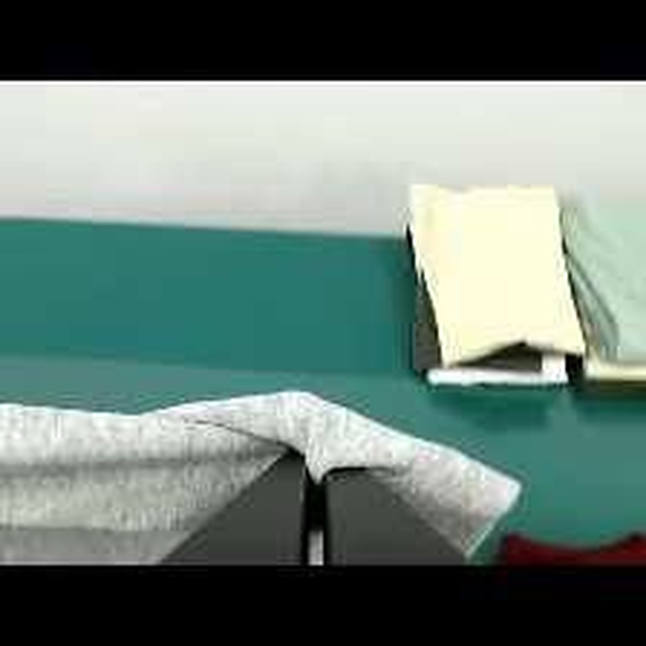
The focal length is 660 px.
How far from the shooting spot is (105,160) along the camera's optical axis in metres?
0.775

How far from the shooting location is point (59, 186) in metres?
0.804

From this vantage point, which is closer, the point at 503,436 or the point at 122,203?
the point at 503,436

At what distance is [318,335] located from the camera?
64.5 cm

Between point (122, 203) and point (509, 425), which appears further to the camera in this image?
point (122, 203)

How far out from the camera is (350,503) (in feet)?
0.417

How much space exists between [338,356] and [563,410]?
0.671ft

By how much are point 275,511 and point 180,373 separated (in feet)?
1.658

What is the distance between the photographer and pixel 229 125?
28.93 inches

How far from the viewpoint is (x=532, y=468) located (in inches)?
21.49

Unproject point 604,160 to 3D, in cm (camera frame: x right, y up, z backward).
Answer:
(35.9, 22.1, -73.7)

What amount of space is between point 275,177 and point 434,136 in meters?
0.184

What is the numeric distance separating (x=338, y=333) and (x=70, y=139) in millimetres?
390

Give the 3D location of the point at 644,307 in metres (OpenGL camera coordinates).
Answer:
(0.319, 0.045, -0.582)

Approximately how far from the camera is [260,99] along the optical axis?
0.713 meters

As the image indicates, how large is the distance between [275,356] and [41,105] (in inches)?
15.48

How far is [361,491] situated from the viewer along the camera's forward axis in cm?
13.2

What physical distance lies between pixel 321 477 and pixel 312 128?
2.129 feet

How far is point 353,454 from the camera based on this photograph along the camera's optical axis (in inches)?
5.62

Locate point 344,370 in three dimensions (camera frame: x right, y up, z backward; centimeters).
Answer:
(6.0, -1.1, -61.6)
